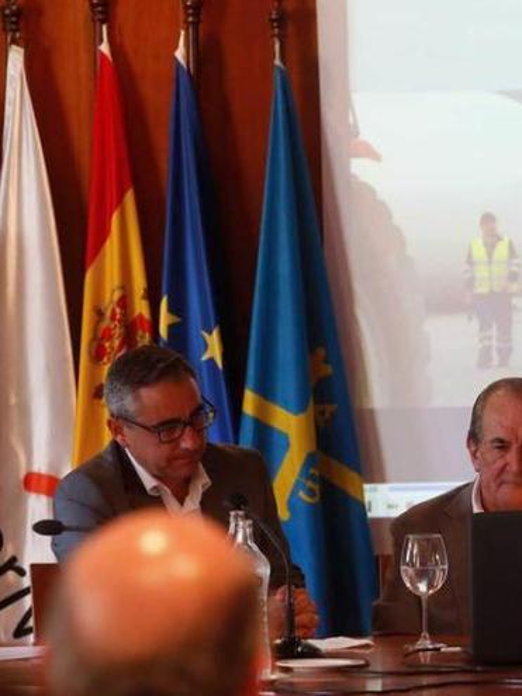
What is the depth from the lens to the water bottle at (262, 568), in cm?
699.6
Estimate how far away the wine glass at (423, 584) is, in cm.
741.8
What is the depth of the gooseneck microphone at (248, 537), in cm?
745.3
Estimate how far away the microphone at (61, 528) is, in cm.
701.2
